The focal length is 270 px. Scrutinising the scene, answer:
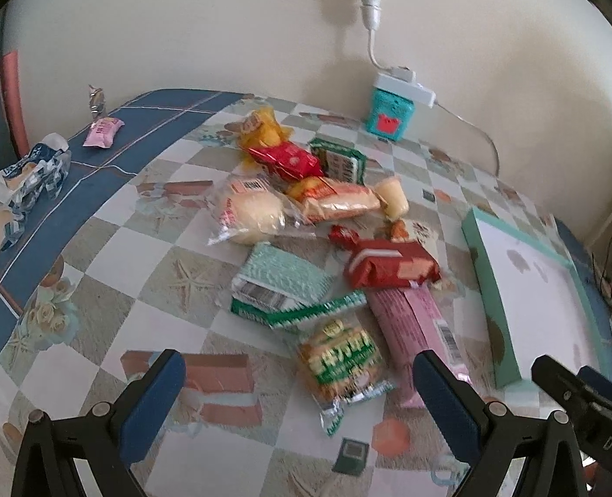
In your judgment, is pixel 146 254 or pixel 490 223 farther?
pixel 490 223

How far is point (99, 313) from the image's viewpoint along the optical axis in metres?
0.159

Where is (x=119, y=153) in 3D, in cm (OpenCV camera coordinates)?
(-27.1, -14.8, 30.8)

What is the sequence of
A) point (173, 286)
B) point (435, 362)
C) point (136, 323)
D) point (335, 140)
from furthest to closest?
1. point (335, 140)
2. point (173, 286)
3. point (136, 323)
4. point (435, 362)

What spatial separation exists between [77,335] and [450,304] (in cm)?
32.7

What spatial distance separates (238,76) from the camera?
506mm

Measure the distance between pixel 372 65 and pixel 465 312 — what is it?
0.482 metres

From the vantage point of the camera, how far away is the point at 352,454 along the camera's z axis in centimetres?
13.0

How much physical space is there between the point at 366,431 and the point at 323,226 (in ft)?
0.617

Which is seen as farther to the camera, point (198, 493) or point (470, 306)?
point (470, 306)

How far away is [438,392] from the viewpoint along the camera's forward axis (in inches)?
3.08

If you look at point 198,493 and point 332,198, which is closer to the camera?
point 198,493

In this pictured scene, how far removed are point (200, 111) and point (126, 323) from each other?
0.425 meters

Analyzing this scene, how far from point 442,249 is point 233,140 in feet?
1.035

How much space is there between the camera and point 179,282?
0.193m

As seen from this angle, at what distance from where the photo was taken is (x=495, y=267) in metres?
0.281

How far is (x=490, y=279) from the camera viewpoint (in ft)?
0.758

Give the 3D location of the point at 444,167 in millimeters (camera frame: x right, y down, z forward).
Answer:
(265, -162, 453)

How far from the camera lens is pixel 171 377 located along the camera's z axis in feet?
0.277

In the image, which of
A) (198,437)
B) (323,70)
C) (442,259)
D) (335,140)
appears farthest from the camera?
(323,70)

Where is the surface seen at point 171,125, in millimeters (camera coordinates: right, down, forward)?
(-226, -218, 384)

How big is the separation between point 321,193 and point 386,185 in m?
0.088

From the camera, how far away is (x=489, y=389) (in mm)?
174
